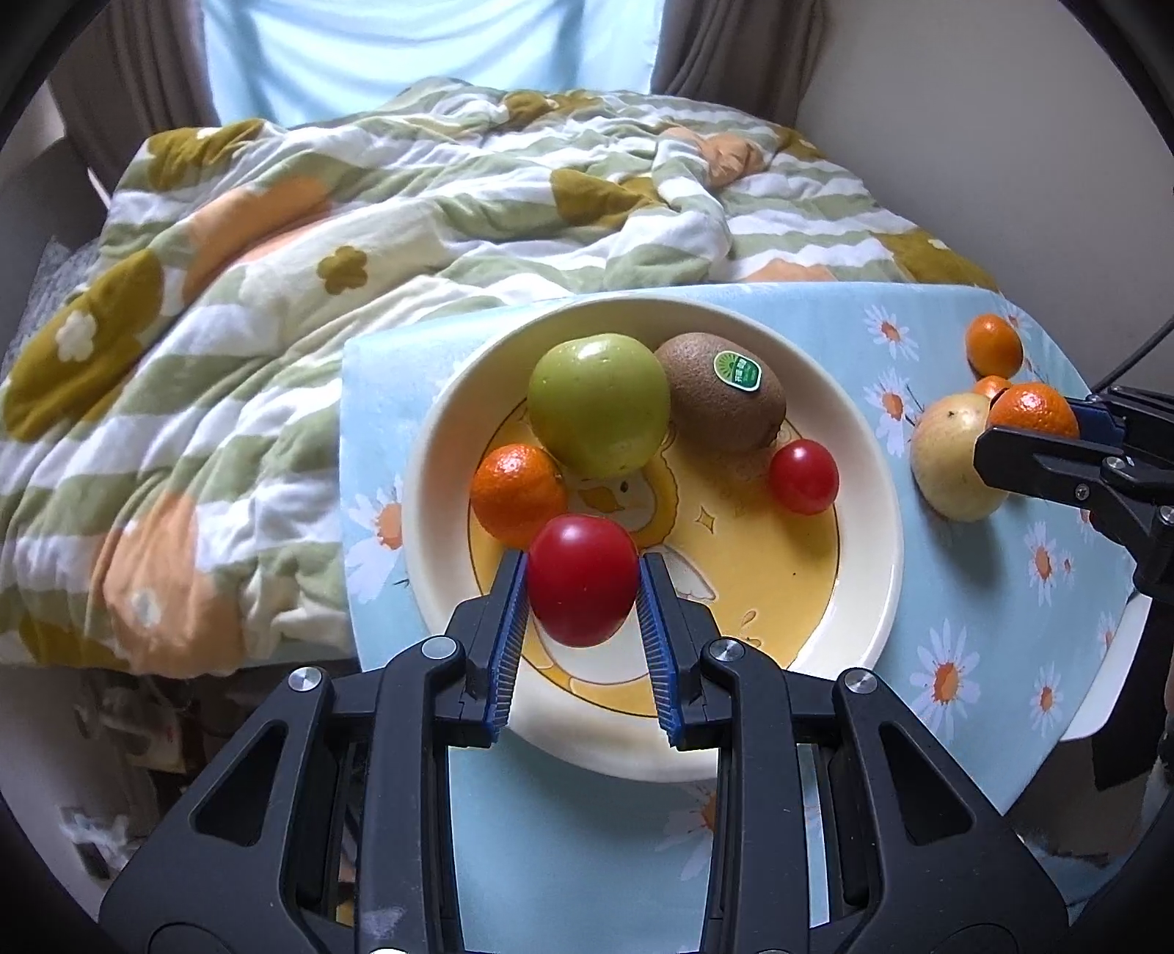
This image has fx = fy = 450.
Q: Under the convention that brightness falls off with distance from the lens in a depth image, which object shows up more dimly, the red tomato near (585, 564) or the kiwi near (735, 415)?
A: the kiwi
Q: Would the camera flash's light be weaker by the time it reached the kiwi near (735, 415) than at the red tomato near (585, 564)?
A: yes
